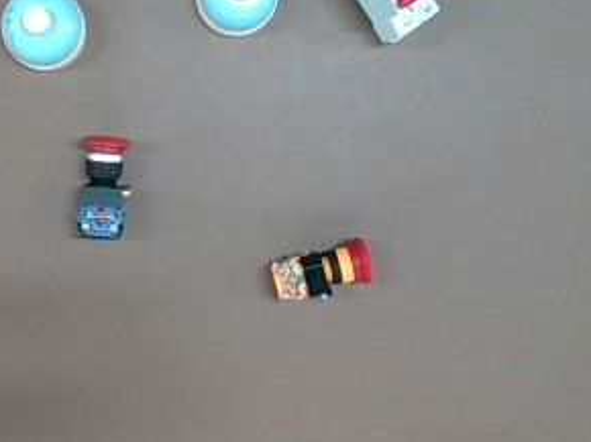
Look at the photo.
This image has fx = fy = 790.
Operator: Quick check: how far is point (223,394) from point (133,361), in centimeters? Tell me briefly.
Robot: That's roughly 8.0cm.
Operator: What distance is point (276,367) from the camera at, in centimeters? Tell me briefly.
Robot: Maybe 65.8cm.
Operator: how far point (494,135) from point (54,90)
In centimeters, please. Tell me briefly.
Robot: My estimate is 35.5cm.
Operator: For this image, determine the depth of point (494,135). In centimeters, please. Tell me briefly.
Robot: Maybe 67.4cm.
Operator: Camera-to-point (223,394) range, in centimeters? Tell me briefly.
Robot: 65.2cm, roughly.
Operator: What depth does the camera see point (29,180) at, in centimeters? Tell me briefly.
Robot: That's 61.4cm.
